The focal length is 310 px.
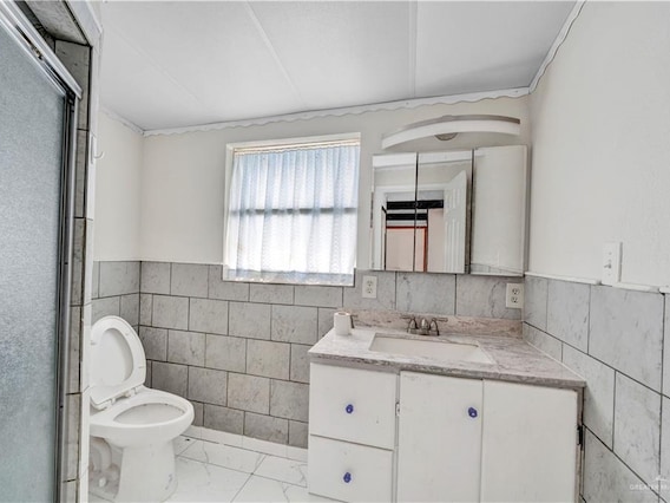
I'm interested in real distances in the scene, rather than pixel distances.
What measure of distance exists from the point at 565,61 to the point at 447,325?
1.25 metres

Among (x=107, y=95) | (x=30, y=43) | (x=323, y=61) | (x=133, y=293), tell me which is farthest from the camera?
(x=133, y=293)

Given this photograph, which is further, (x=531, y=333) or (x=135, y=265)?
(x=135, y=265)

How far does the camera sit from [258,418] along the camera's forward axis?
195cm

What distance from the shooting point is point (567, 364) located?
1157 mm

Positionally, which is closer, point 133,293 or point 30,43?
point 30,43

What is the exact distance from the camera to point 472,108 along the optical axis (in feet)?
5.56

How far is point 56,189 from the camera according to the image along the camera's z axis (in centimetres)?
79

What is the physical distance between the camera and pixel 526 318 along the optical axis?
1573 millimetres

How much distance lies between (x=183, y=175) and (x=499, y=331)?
2193mm

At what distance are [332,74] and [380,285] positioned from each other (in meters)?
1.14

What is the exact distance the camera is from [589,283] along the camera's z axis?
103 cm

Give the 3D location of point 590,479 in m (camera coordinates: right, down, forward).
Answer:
(0.80, 0.72, 1.02)

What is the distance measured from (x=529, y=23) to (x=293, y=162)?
50.9 inches

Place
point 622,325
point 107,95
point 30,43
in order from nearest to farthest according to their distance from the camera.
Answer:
point 30,43 → point 622,325 → point 107,95

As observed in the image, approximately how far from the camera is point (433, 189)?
5.56 feet

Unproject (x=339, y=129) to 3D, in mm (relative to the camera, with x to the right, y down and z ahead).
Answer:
(20, -740, 1876)

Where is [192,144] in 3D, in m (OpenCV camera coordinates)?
(-1.00, -0.75, 2.11)

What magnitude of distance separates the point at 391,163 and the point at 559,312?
1057 mm

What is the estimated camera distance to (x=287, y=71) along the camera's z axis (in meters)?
1.49

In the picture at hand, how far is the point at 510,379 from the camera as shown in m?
1.12

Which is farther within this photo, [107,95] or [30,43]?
[107,95]

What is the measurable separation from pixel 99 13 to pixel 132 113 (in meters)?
1.22
